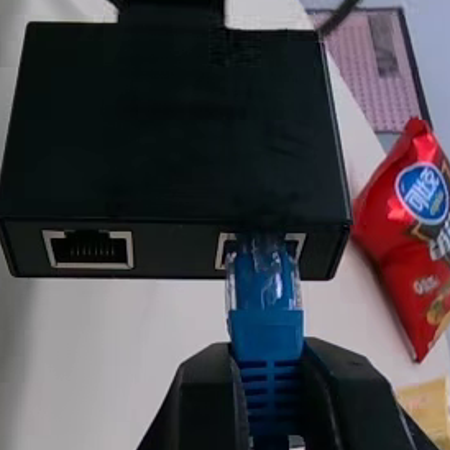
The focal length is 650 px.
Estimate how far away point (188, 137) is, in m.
0.118
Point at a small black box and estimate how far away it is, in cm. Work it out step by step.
Position in the image: (173, 150)
Endpoints: (6, 148), (341, 152)
Size in the image = √((341 − 6)² + (152 − 148)²) = 335 px
Physical size ≈ 6.1 cm
Depth = focal length × physical size ÷ size in the image = 650 × 6.1 ÷ 335 = 11.8 cm
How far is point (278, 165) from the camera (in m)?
0.115
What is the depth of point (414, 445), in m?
0.071
